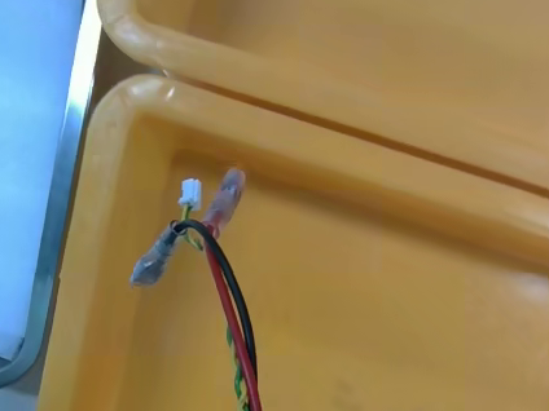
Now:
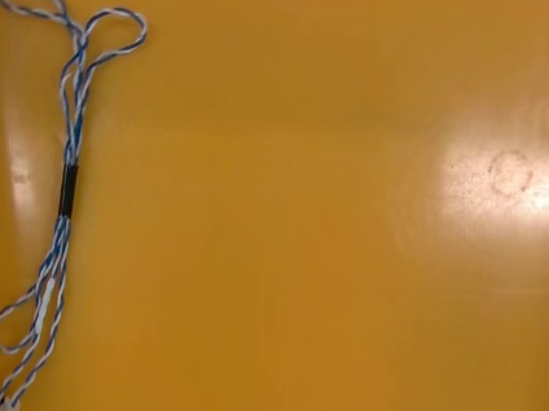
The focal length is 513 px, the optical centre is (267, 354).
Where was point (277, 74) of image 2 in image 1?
out of view
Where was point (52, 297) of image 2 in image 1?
out of view
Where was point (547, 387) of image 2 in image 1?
out of view
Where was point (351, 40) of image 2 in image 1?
out of view
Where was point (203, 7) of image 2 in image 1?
out of view
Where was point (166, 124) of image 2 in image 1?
out of view
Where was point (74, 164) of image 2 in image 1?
out of view
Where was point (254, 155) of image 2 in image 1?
out of view
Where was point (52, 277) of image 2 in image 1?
out of view
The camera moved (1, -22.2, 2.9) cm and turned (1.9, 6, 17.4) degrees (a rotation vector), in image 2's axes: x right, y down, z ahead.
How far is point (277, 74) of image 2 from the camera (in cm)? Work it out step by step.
In image 1: out of view, so can't triangulate
Estimated depth ≈ 20.1 cm
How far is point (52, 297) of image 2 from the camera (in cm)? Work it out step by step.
In image 1: out of view, so can't triangulate
Estimated depth ≈ 20.7 cm
